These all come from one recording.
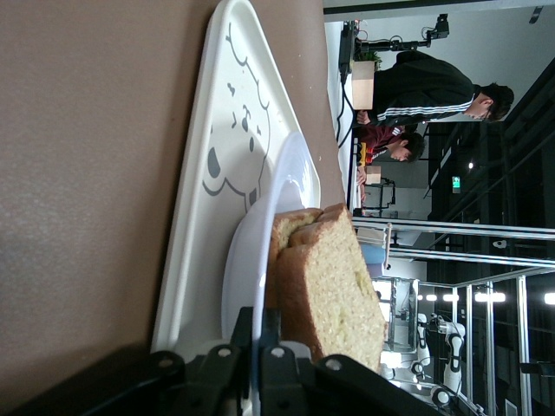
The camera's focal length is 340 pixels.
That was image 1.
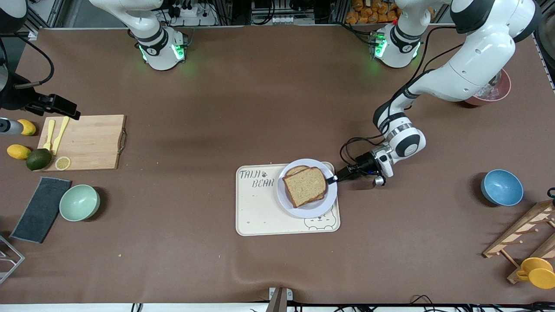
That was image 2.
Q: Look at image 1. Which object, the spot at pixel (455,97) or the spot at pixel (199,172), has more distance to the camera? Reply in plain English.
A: Between the spot at pixel (455,97) and the spot at pixel (199,172), the more distant from the lens is the spot at pixel (455,97).
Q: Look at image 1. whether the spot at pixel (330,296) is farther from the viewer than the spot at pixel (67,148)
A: Yes.
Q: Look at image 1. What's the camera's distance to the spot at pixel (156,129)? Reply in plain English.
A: From the lens, the spot at pixel (156,129) is about 5.5 inches away.
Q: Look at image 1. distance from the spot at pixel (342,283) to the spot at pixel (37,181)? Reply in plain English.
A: The distance separating the spot at pixel (342,283) and the spot at pixel (37,181) is roughly 6.1 inches.
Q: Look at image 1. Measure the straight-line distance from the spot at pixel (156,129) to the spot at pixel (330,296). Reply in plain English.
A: A string stretched from the spot at pixel (156,129) to the spot at pixel (330,296) would measure 4.7 inches.
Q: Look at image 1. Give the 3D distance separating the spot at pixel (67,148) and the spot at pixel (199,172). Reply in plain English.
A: Taking depth into account, the spot at pixel (67,148) and the spot at pixel (199,172) are 2.4 inches apart.
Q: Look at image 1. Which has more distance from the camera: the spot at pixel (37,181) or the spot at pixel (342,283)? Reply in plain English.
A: Of the spot at pixel (342,283) and the spot at pixel (37,181), the one with the larger depth is the spot at pixel (342,283).
